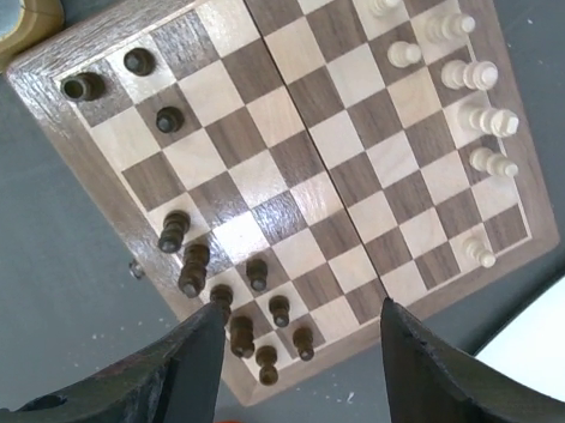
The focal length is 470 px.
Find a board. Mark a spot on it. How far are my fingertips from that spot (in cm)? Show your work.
Where the fingertips would meet: at (303, 309), depth ≈ 14.9 cm
Board: at (317, 158), depth ≈ 31.4 cm
Ahead = object depth - fingertip depth = 31.4 - 14.9 = 16.5 cm
Right of the fingertips ≈ 0.5 cm
Down from the fingertips ≈ -7.8 cm
Straight-line distance = √(ahead² + right² + down²) = √(16.5² + 0.5² + (-7.8)²) = 18.3 cm
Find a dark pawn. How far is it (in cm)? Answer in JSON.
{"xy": [178, 221], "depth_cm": 30.1}
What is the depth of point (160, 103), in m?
0.285
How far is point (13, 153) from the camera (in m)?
0.305
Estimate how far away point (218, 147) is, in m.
0.301
